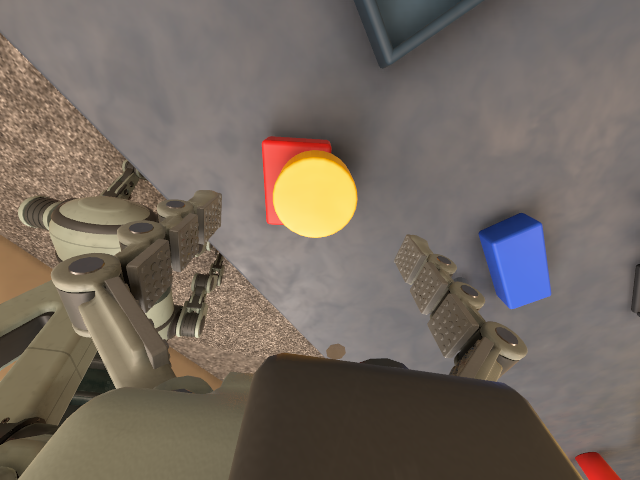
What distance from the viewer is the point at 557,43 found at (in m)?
0.187

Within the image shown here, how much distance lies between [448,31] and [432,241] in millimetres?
196

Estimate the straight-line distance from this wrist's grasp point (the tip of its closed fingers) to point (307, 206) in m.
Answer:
0.048

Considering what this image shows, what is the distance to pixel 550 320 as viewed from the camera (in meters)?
0.356

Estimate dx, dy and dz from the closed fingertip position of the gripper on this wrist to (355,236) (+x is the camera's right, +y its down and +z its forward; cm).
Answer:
(4.5, 0.3, 12.7)

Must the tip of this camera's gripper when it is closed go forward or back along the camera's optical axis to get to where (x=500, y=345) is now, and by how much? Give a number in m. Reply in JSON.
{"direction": "back", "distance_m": 0.066}

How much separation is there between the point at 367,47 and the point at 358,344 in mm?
379

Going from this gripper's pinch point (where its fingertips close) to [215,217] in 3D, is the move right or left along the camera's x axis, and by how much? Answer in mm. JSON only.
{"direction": "left", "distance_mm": 57}

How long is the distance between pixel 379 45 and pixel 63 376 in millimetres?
707

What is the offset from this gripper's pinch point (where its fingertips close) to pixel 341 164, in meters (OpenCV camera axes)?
(0.020, -0.052, 0.033)

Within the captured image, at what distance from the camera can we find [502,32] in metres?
0.184

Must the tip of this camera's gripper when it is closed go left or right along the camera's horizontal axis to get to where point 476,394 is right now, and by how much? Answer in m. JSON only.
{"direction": "right", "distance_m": 0.020}

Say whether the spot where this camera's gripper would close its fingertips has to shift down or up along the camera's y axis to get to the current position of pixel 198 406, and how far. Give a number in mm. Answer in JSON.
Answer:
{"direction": "down", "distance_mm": 32}

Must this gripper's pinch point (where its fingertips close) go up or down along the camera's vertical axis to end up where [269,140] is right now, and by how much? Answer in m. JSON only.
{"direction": "up", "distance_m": 0.077}

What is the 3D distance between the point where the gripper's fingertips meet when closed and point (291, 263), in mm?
154

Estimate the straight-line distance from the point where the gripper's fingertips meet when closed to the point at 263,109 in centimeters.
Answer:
13.4

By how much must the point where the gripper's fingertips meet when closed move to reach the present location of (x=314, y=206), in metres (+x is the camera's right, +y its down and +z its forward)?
(-0.001, -0.021, 0.043)

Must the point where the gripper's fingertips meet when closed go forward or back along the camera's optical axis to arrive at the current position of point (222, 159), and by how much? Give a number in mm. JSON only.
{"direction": "forward", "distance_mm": 81}

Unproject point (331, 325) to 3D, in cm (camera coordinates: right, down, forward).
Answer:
(1.8, 13.1, 35.6)

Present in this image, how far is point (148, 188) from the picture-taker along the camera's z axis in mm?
1141
